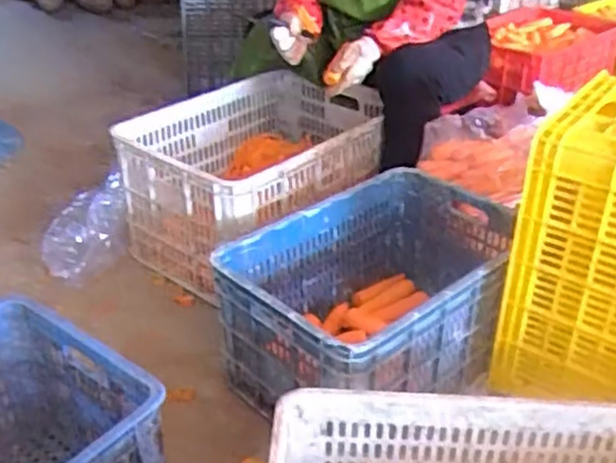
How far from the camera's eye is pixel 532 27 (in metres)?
2.418

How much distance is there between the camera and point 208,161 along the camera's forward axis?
1.812m

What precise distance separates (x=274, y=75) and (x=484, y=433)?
4.266 feet

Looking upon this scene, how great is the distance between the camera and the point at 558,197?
3.511 feet

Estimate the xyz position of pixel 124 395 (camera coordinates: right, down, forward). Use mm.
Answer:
(-258, 230, 1003)

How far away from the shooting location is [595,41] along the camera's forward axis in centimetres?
239.7

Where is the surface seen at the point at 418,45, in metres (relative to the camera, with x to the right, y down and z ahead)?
(0.261, -0.440, 1.686)

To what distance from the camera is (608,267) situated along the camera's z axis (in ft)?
3.543

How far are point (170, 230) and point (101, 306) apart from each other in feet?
0.738

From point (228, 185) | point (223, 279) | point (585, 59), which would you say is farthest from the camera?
point (585, 59)

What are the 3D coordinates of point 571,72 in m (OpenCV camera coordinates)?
(0.859, -0.520, 2.327)

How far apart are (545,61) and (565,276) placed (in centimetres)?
129.7

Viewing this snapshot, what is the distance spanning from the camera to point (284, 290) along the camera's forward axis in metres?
1.375

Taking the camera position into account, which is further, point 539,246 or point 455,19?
point 455,19

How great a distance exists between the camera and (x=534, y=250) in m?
1.137

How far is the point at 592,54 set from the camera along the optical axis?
2357mm

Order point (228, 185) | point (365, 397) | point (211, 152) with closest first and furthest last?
1. point (365, 397)
2. point (228, 185)
3. point (211, 152)

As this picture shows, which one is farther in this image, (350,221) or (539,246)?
(350,221)

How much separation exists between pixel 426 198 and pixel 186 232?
0.521 meters

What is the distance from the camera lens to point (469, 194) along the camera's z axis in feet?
4.737

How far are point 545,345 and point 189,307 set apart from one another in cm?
76.0

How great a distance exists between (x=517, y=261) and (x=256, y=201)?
1.738 ft

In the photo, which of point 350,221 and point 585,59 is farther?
point 585,59
